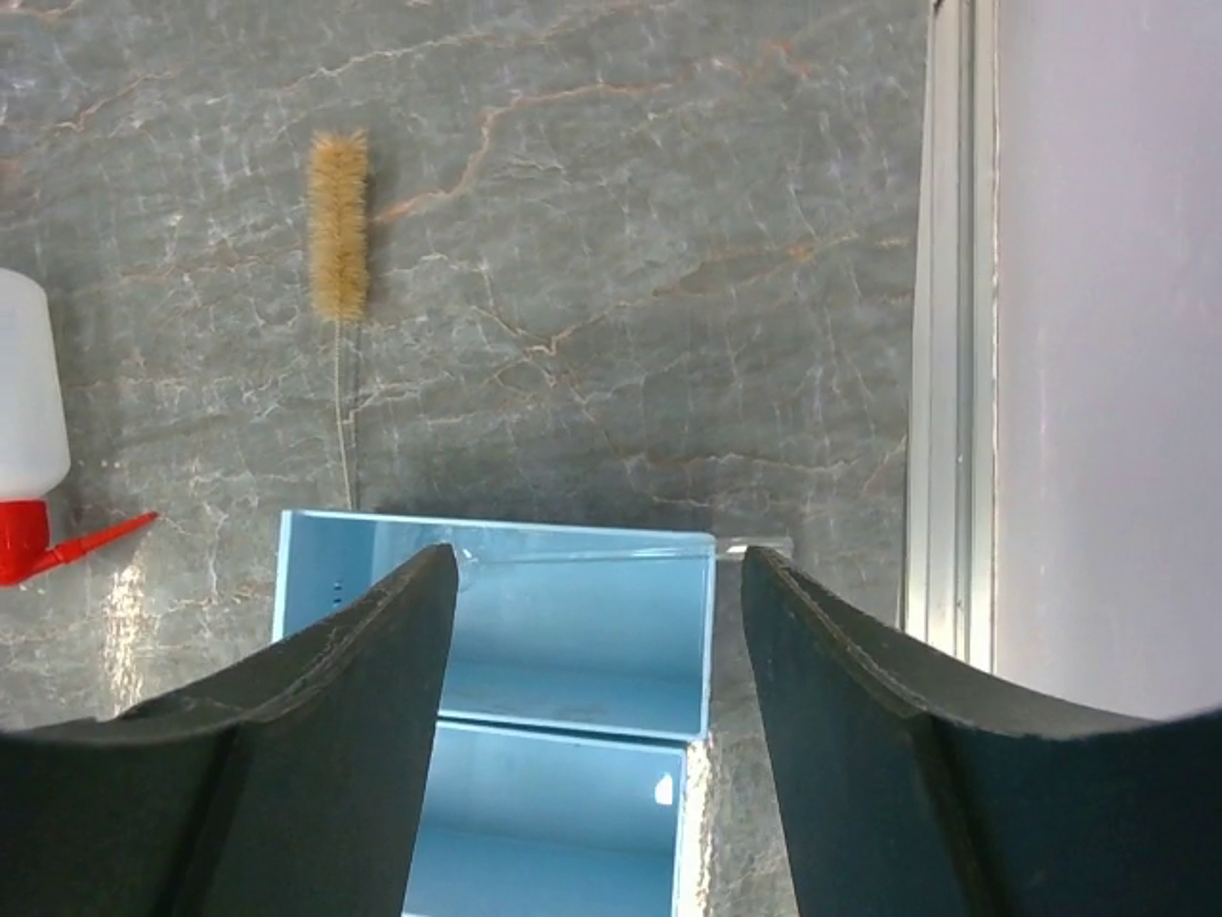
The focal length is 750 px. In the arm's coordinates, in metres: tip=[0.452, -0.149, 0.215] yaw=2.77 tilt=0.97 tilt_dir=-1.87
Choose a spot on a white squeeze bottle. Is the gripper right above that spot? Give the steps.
White squeeze bottle: at (35, 459)
Going straight down, the gripper lands at: (645, 550)
Gap right in the picture ≈ -0.287 m
Gap up in the picture ≈ 0.043 m
Picture right, in the arm's axes = (cos(yaw), sin(yaw)) = (cos(2.77), sin(2.77)) = (-0.932, 0.363)
Picture up, in the arm's axes = (-sin(yaw), cos(yaw)) = (-0.363, -0.932)
Move = gap right × picture right + gap up × picture up = -0.287 × (-0.932, 0.363) + 0.043 × (-0.363, -0.932) = (0.252, -0.144) m
Target = tip + move = (0.452, -0.149) + (0.252, -0.144) = (0.704, -0.293) m
Distance to move = √(0.252² + (-0.144)²) = 0.290 m
Lined up (within 0.02 m)? 0.290 ≥ 0.02, so no
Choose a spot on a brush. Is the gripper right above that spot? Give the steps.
Brush: at (337, 157)
Going straight down, the gripper lands at: (645, 550)
Gap right in the picture ≈ -0.145 m
Gap up in the picture ≈ 0.187 m
Picture right, in the arm's axes = (cos(yaw), sin(yaw)) = (cos(2.77), sin(2.77)) = (-0.932, 0.363)
Picture up, in the arm's axes = (-sin(yaw), cos(yaw)) = (-0.363, -0.932)
Move = gap right × picture right + gap up × picture up = -0.145 × (-0.932, 0.363) + 0.187 × (-0.363, -0.932) = (0.067, -0.227) m
Target = tip + move = (0.452, -0.149) + (0.067, -0.227) = (0.519, -0.376) m
Distance to move = √(0.067² + (-0.227)²) = 0.237 m
Lined up (within 0.02 m)? 0.237 ≥ 0.02, so no
